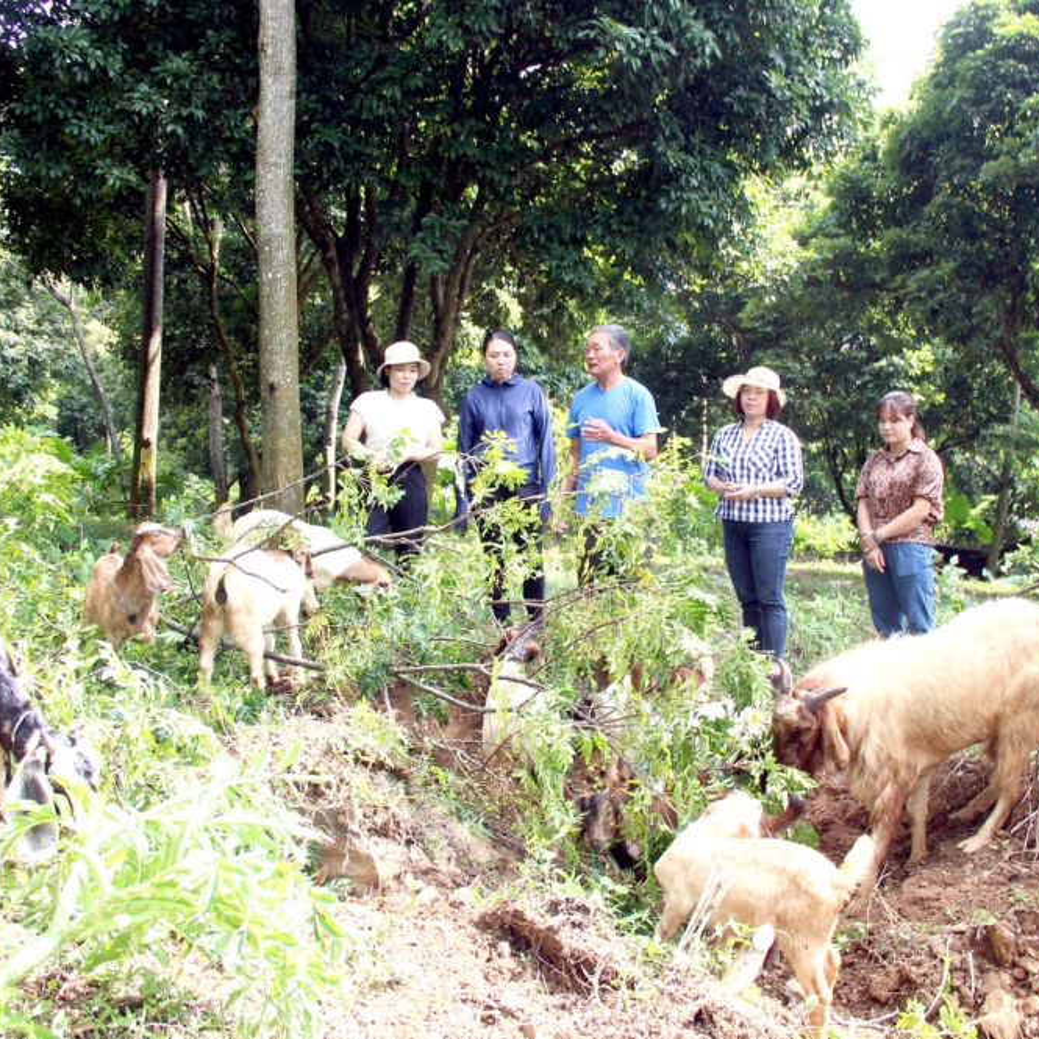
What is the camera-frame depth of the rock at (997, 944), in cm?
423.8
